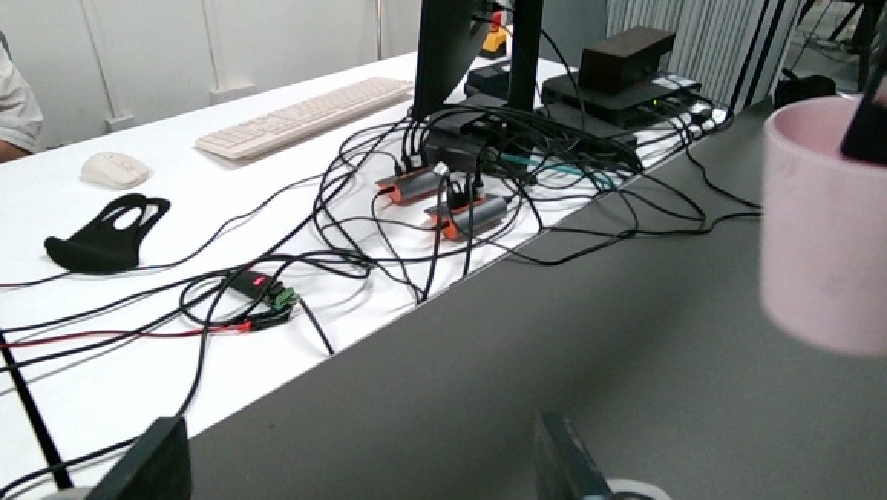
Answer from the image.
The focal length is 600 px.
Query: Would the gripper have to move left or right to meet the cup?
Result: right
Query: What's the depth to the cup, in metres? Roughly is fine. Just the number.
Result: 0.27
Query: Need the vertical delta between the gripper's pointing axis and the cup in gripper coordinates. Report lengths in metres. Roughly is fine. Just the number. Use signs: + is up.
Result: 0.05
